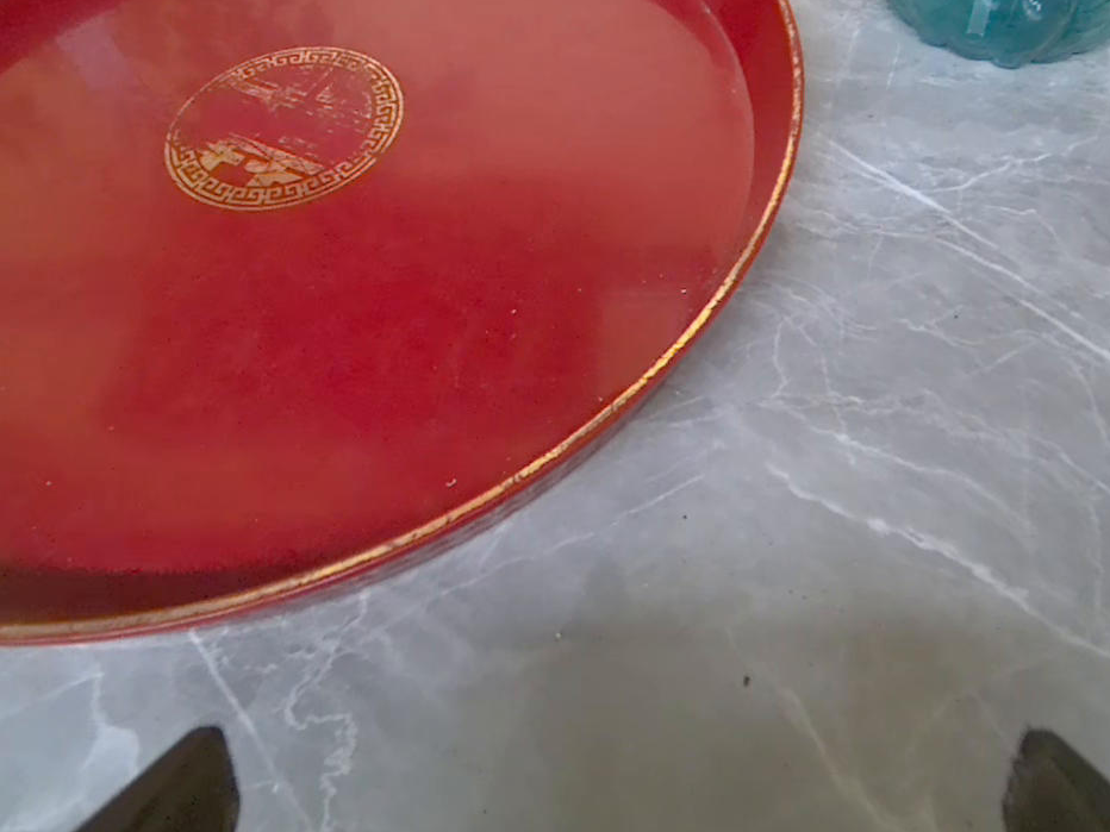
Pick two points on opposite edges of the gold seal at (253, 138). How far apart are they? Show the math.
True span ≈ 7.2 cm
Edge pixels: (168, 167), (400, 90)
Span in the image = sqrt((400 - 168)^2 + (167 - 90)^2) = 244 px
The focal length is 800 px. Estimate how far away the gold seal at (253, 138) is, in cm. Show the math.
Depth = focal length * true span / span in the image = 800 * 7.2 / 244 = 23.6 cm
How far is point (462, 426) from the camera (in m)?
0.186
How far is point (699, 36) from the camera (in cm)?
26.4
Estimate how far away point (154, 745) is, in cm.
15.1
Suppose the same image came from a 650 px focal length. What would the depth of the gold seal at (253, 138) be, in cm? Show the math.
Depth = focal length * true span / span in the image = 650 * 7.2 / 244 = 19.2 cm
